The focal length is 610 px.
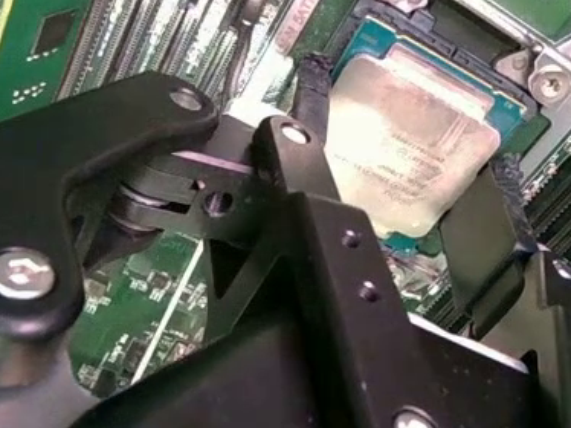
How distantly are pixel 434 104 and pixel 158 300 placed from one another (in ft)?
0.36

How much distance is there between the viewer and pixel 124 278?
0.20 m

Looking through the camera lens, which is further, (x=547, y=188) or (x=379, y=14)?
(x=547, y=188)

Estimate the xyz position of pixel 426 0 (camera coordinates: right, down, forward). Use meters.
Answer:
(0.032, -0.048, 0.132)

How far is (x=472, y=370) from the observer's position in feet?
0.28

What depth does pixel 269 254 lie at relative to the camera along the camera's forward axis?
0.304 ft

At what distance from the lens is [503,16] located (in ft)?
0.43

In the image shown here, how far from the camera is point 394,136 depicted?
142 millimetres

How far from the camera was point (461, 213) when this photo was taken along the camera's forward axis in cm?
14.8

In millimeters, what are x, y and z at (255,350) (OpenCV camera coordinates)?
(-3, 16, 71)

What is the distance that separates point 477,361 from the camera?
0.283 feet

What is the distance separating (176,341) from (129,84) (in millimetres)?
123

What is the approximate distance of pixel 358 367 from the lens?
66 mm

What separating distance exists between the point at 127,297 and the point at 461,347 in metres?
0.13

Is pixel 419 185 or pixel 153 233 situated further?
pixel 419 185

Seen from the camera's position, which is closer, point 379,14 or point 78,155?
point 78,155
